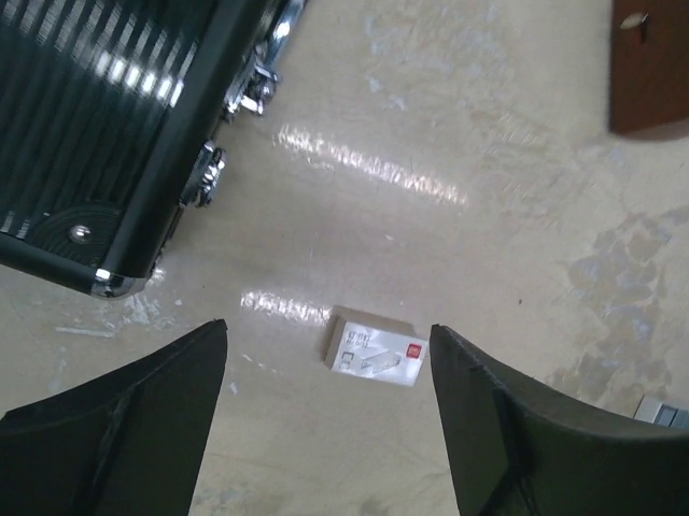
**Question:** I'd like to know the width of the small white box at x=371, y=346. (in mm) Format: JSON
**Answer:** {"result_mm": 36}

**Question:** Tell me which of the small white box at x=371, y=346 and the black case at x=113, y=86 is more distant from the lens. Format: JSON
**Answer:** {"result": "small white box"}

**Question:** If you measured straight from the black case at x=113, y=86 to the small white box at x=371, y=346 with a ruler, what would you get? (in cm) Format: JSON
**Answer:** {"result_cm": 17.3}

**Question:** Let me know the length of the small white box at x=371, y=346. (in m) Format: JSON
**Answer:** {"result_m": 0.056}

